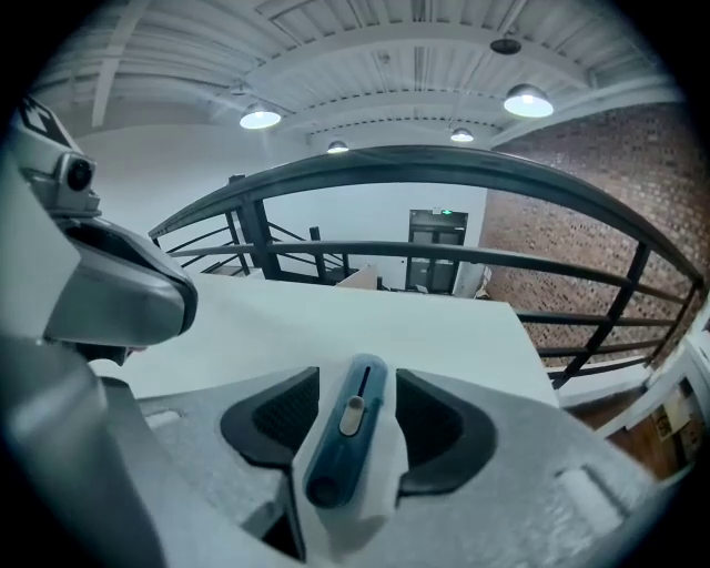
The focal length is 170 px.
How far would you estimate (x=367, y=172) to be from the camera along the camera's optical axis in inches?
12.33

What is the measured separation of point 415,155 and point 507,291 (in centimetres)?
447.0

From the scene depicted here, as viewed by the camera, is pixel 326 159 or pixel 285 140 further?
pixel 285 140

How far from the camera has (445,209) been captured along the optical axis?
475.6 centimetres

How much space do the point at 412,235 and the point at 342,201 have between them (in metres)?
2.672

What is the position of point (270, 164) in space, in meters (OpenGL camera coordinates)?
(-2.160, 2.936, -3.345)

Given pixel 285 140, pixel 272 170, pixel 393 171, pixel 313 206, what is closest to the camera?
pixel 393 171

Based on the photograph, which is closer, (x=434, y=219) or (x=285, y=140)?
(x=285, y=140)

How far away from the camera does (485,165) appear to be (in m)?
0.233

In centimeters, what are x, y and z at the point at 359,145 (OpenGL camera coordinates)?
(5.6, 415.7, -422.0)

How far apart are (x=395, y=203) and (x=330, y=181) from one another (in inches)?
212.37

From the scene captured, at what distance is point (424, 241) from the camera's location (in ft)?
18.370

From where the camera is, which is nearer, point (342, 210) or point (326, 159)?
point (326, 159)

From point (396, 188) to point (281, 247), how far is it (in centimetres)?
531.9

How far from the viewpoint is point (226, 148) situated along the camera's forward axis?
220.4 centimetres

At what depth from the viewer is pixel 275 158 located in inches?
134.85

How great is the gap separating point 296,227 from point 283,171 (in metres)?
5.008

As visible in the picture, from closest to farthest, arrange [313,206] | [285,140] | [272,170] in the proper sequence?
[272,170], [285,140], [313,206]

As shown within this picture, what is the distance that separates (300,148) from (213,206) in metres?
5.392

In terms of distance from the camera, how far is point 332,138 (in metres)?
4.190

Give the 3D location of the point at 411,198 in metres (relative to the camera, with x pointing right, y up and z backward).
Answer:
(1.662, 2.710, -4.826)

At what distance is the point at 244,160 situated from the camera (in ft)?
8.787

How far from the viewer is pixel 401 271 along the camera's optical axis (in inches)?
249.84
